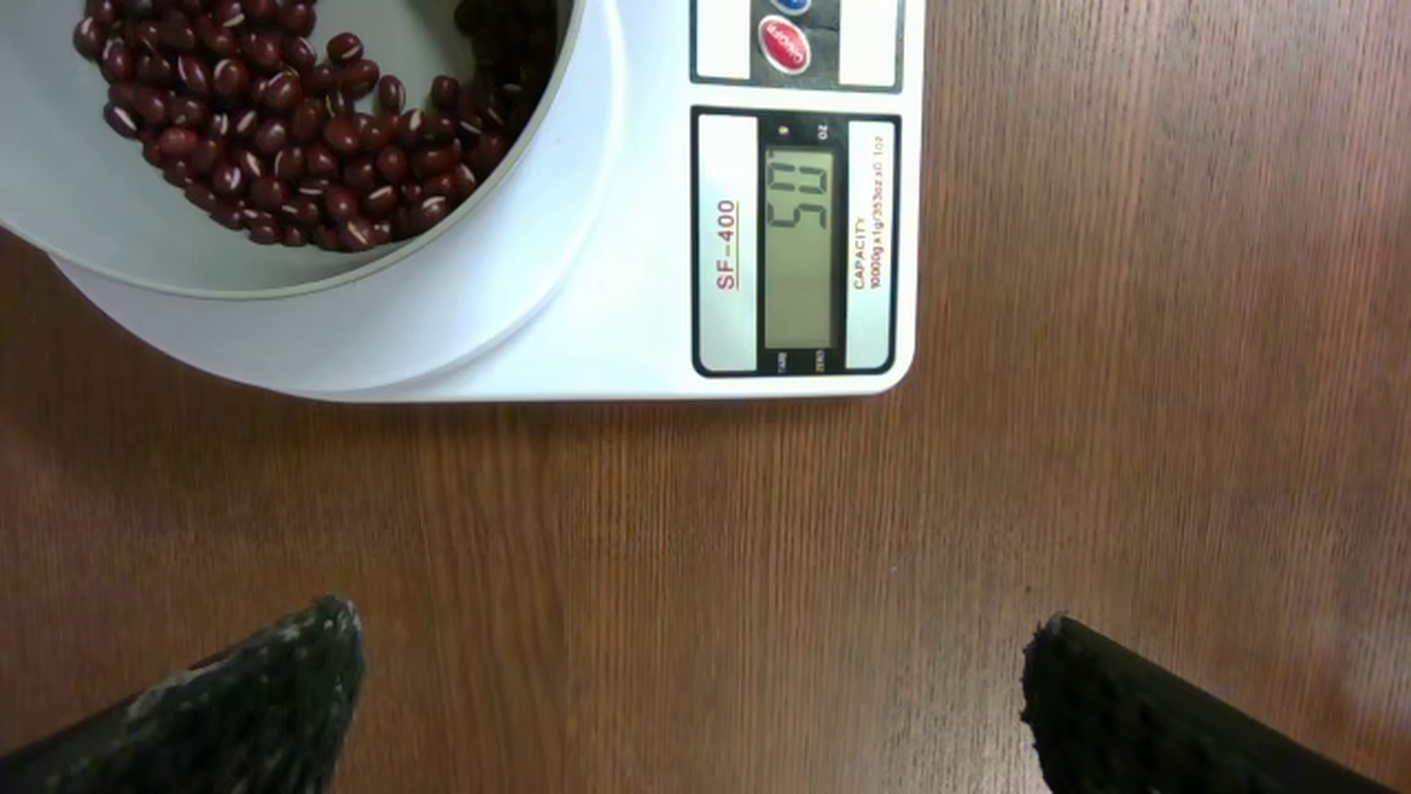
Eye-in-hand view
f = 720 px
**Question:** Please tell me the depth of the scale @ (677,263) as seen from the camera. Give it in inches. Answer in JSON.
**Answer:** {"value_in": 7.2}

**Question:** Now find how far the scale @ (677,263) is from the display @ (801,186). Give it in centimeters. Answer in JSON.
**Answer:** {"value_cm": 3.8}

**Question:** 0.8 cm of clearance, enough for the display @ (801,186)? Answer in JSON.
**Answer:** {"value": false}

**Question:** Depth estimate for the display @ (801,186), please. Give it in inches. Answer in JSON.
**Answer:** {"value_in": 7.4}

